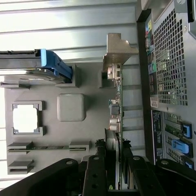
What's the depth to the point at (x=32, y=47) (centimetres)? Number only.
31.5
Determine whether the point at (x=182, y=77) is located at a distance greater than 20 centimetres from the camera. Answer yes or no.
No
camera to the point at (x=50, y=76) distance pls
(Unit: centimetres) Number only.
18.5
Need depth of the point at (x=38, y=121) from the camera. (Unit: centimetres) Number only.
29.5
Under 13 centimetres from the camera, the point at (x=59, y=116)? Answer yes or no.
No
